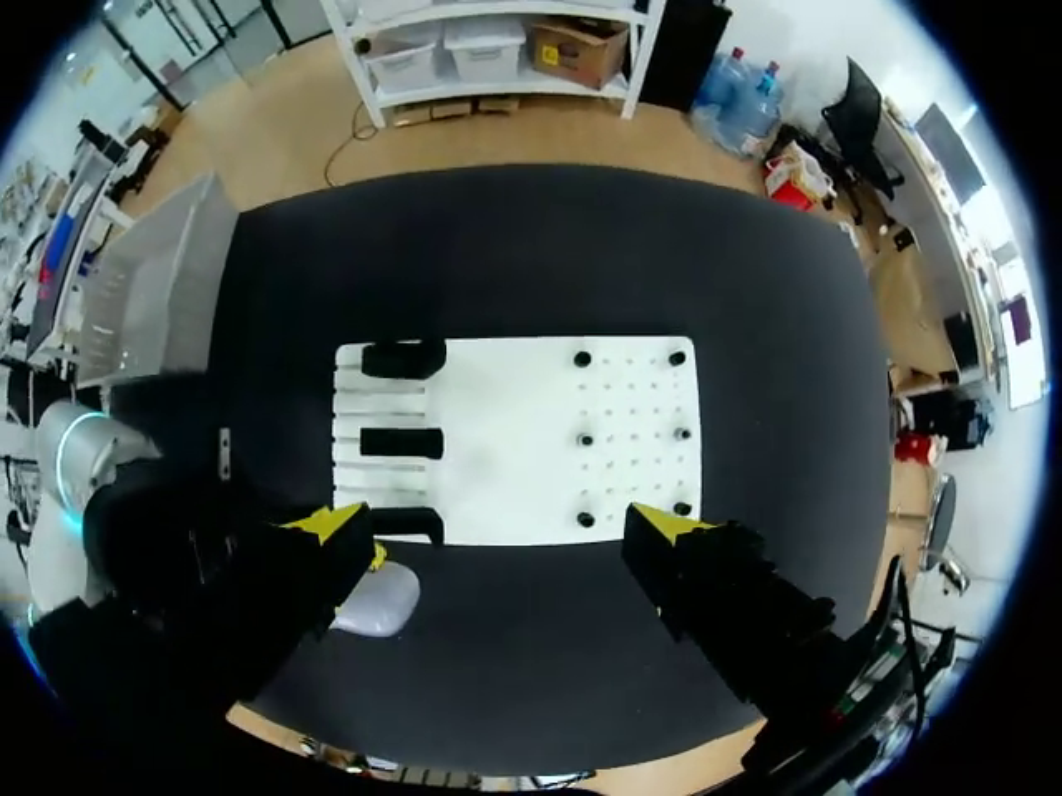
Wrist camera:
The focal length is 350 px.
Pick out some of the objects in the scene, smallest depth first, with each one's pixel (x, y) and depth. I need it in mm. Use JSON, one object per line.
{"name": "black plastic part", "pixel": [385, 521], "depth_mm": 223}
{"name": "black plastic part", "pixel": [427, 443], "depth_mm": 228}
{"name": "black plastic part", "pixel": [420, 360], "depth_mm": 235}
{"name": "white pegboard", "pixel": [548, 440], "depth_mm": 255}

